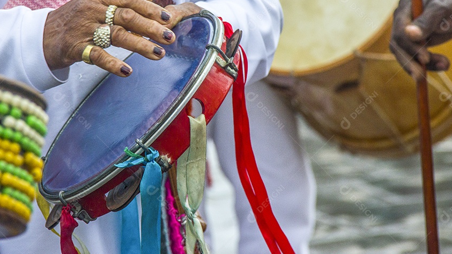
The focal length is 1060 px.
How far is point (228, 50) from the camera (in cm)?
110.2
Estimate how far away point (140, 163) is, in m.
1.037
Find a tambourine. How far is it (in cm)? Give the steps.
Position in the image: (138, 120)
Opposite edges: (46, 224), (238, 31)
Apparent span = sqrt((238 - 46)**2 + (224 - 31)**2) = 272 px
True span ~ 27.9 cm
Depth = focal length * true span / apparent span = 1060 * 27.9 / 272 = 108.7 cm
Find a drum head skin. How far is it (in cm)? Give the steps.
Position in the image: (125, 110)
Opposite edges: (43, 189), (212, 25)
Apparent span = sqrt((212 - 43)**2 + (189 - 25)**2) = 235 px
True span ~ 24.6 cm
Depth = focal length * true span / apparent span = 1060 * 24.6 / 235 = 111.0 cm
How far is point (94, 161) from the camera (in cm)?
107.6
